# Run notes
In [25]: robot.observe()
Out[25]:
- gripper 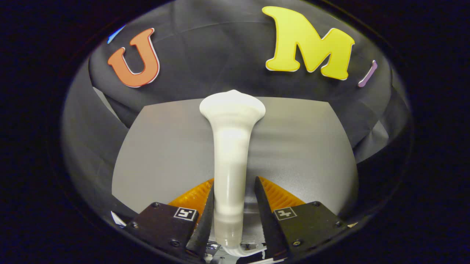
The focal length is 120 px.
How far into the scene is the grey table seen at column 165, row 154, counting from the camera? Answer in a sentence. The range from the camera to the grey table seen at column 165, row 154 is 152 mm.
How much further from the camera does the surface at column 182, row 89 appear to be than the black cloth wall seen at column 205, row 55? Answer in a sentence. Measured from the camera, the surface at column 182, row 89 sits behind the black cloth wall seen at column 205, row 55 by 113 mm.
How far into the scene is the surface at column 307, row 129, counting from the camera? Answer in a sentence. The distance from the camera to the surface at column 307, row 129 comes out to 167 mm.
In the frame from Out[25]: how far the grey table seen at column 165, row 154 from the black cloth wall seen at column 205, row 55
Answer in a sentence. A straight line from the grey table seen at column 165, row 154 to the black cloth wall seen at column 205, row 55 would be 322 mm long.
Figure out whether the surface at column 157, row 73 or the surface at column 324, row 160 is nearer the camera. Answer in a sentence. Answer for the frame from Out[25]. Of the surface at column 157, row 73 and the surface at column 324, row 160, the one nearer the lens is the surface at column 324, row 160.
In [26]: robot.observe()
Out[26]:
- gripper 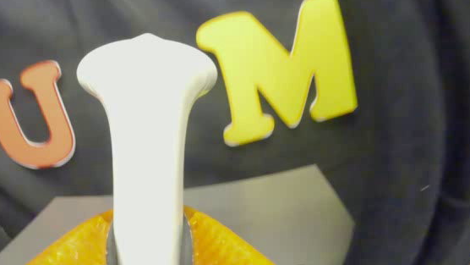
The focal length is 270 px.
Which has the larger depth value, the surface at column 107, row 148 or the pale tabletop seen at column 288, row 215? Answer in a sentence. Between the surface at column 107, row 148 and the pale tabletop seen at column 288, row 215, the greater distance from the camera belongs to the surface at column 107, row 148.
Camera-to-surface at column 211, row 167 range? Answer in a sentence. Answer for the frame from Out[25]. The camera is separated from the surface at column 211, row 167 by 141 mm.
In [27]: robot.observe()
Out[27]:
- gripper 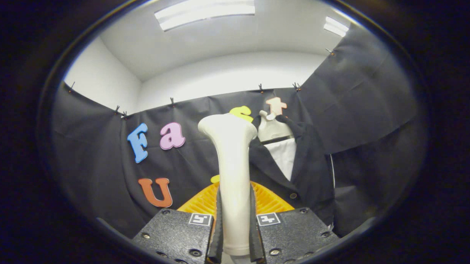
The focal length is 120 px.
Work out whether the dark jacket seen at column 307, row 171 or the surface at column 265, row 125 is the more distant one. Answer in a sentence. Comparing the surface at column 265, row 125 and the dark jacket seen at column 307, row 171, the more distant object is the surface at column 265, row 125.
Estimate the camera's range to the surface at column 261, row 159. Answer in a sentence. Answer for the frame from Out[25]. The distance from the camera to the surface at column 261, row 159 is 143 mm.
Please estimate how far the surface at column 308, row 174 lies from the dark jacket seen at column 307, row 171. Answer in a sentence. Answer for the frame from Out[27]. distance from the surface at column 308, row 174 to the dark jacket seen at column 307, row 171 is roughly 16 mm
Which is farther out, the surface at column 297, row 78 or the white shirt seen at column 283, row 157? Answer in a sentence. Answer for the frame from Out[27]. Seen from the camera, of the surface at column 297, row 78 and the white shirt seen at column 283, row 157 the further one is the surface at column 297, row 78.
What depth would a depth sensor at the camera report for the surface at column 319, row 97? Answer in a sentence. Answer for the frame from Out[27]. Looking through the camera, the surface at column 319, row 97 is about 828 mm away.
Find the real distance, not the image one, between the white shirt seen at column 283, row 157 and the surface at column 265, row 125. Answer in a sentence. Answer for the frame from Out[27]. The direct distance between the white shirt seen at column 283, row 157 and the surface at column 265, row 125 works out to 152 mm.
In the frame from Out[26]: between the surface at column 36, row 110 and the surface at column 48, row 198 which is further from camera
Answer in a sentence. Between the surface at column 36, row 110 and the surface at column 48, row 198, the more distant from the lens is the surface at column 48, row 198.
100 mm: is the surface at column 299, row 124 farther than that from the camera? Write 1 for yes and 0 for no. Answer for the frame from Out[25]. 1
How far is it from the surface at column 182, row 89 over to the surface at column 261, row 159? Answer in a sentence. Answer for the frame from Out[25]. distance from the surface at column 182, row 89 to the surface at column 261, row 159 is roughly 400 mm
